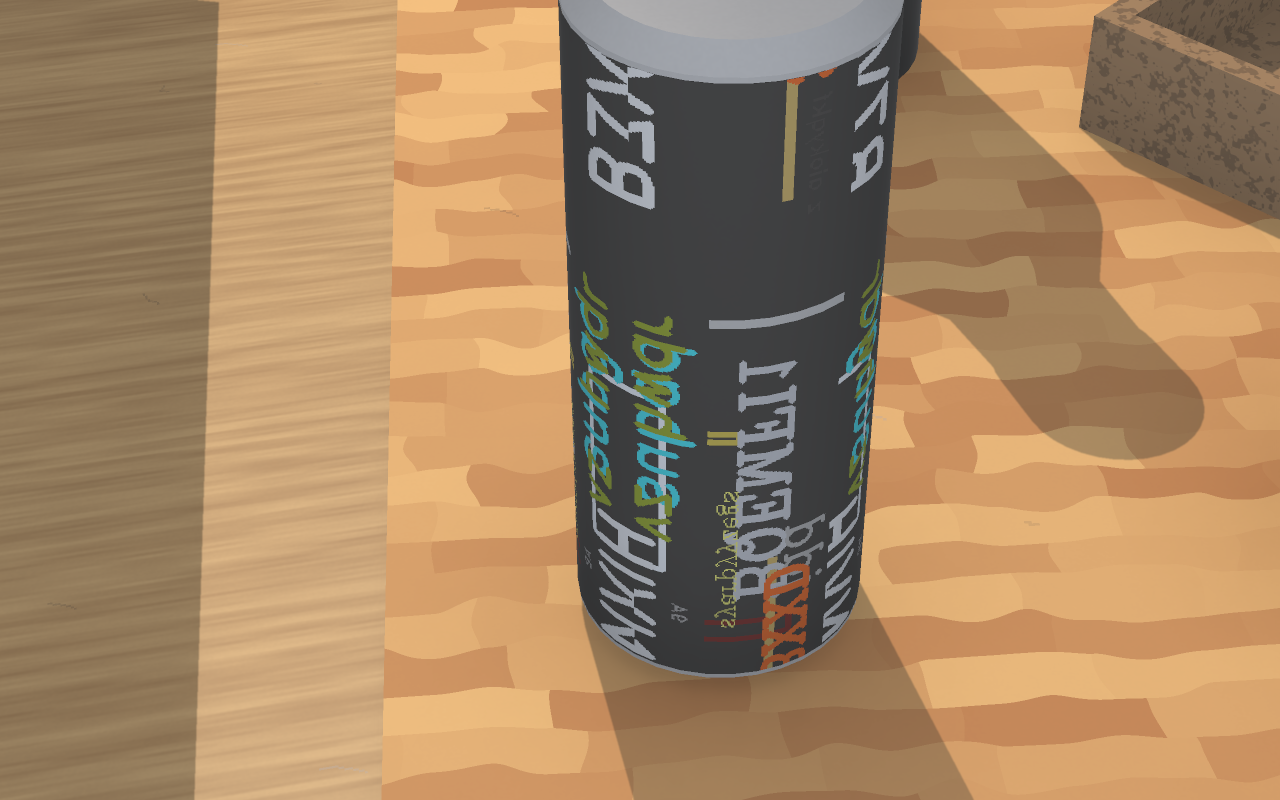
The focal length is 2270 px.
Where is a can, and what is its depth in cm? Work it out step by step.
Location: (724, 316)
Edge pixels: (570, 339), (877, 339)
Span in pixels = 877 − 570 = 307 px
Real span ≈ 5.1 cm
Distance = focal length × real span ÷ span in pixels = 2270 × 5.1 ÷ 307 = 37.7 cm
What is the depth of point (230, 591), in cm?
43.4
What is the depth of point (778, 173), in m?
0.340
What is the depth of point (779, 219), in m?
0.346
